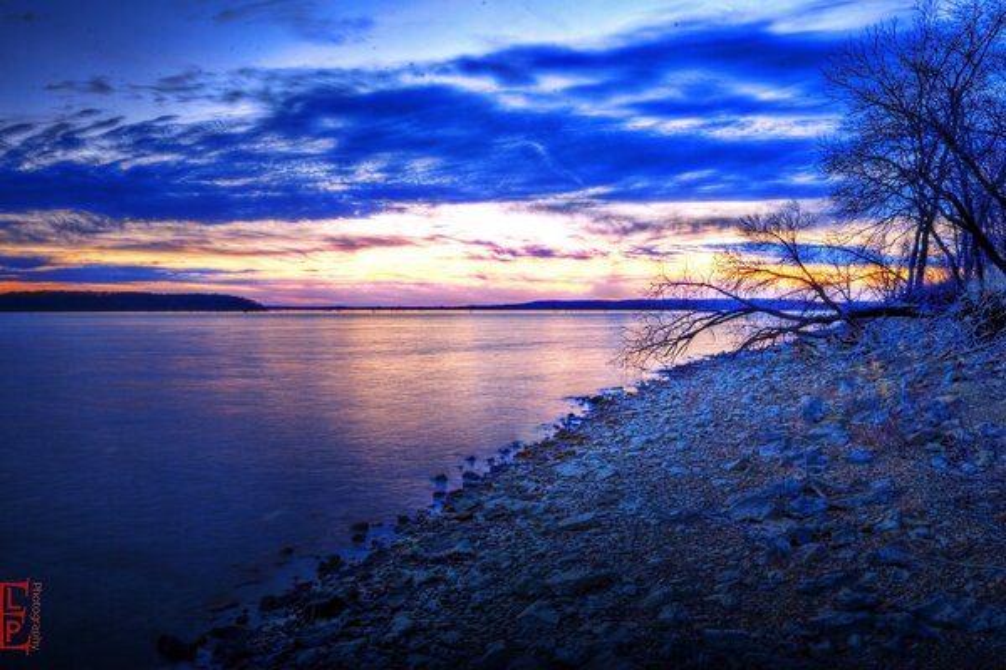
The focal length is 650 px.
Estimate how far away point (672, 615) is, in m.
5.531
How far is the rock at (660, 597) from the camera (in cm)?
583.2
